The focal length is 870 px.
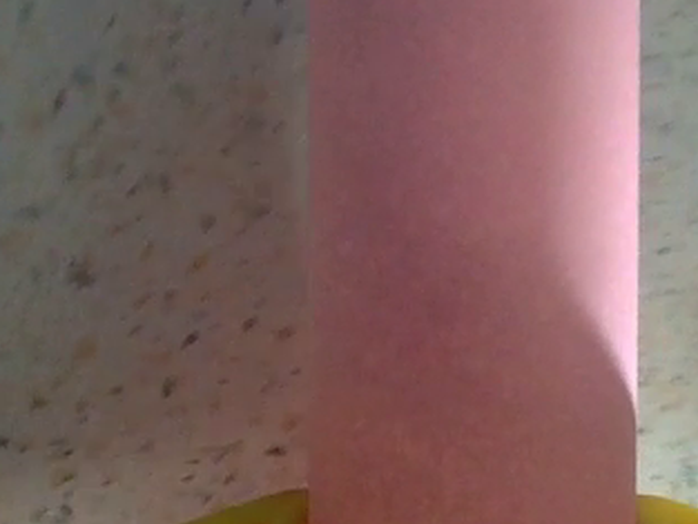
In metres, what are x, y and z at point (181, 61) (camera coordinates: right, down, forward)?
(-0.027, -0.032, 0.142)

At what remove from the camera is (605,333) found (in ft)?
0.228

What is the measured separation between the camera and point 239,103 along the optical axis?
0.481 ft

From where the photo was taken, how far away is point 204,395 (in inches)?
5.79

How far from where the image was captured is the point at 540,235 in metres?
0.066

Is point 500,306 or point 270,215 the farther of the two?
point 270,215

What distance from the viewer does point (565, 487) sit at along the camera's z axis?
0.069m

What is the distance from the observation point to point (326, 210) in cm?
7.2

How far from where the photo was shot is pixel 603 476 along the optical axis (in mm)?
71

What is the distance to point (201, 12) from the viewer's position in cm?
14.3

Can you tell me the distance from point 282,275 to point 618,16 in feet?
0.301

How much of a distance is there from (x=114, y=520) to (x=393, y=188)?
96 mm

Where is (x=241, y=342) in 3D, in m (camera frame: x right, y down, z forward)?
(-0.017, 0.013, 0.149)

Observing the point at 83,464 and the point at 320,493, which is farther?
the point at 83,464

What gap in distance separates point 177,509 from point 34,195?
5.5 cm

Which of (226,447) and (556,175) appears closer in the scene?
(556,175)

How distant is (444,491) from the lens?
0.224 feet

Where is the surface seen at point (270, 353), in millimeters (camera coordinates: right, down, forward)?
(-13, 15, 151)

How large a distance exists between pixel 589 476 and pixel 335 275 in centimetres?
2.7

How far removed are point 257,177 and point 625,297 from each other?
8.8 cm
